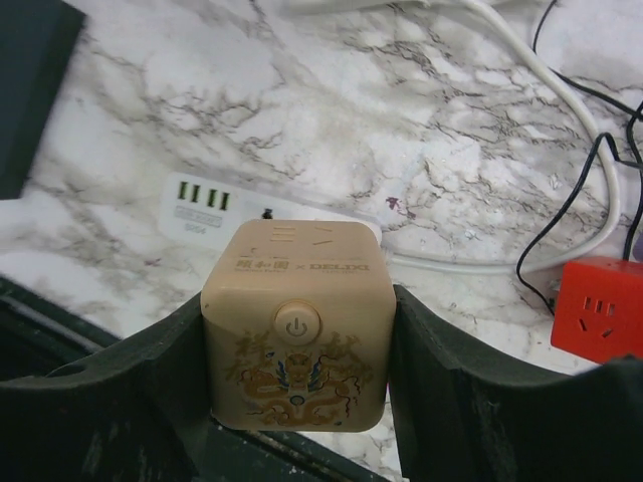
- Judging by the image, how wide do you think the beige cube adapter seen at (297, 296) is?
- The beige cube adapter seen at (297, 296): about 5.2 cm.
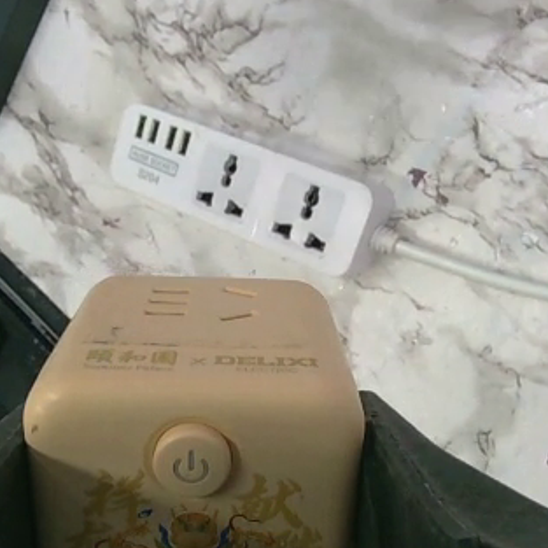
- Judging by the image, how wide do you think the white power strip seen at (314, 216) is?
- The white power strip seen at (314, 216): about 4.6 cm.
